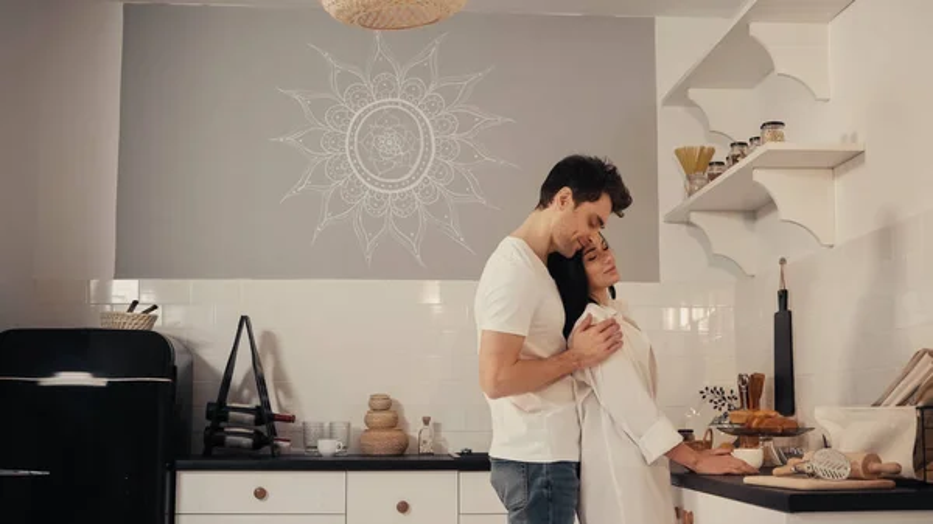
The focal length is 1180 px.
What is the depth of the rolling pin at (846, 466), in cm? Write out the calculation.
Endpoints: (774, 469), (901, 469)
True size ≈ 27.6 cm
Size in the image = 901 − 774 = 127 px
Depth = focal length × true size ÷ size in the image = 1180 × 27.6 ÷ 127 = 256.4 cm
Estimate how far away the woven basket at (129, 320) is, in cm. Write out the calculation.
Endpoints: (99, 319), (156, 322)
True size ≈ 20.9 cm
Size in the image = √((156 − 99)² + (322 − 319)²) = 57 px
Depth = focal length × true size ÷ size in the image = 1180 × 20.9 ÷ 57 = 432.7 cm
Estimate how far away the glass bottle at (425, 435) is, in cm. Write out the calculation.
Endpoints: (425, 416), (425, 454)
True size ≈ 14.6 cm
Size in the image = 454 − 416 = 38 px
Depth = focal length × true size ÷ size in the image = 1180 × 14.6 ÷ 38 = 453.4 cm
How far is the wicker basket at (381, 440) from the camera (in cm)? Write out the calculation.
Endpoints: (358, 442), (409, 441)
True size ≈ 19.0 cm
Size in the image = √((409 − 358)² + (442 − 441)²) = 51 px
Depth = focal length × true size ÷ size in the image = 1180 × 19.0 ÷ 51 = 439.6 cm
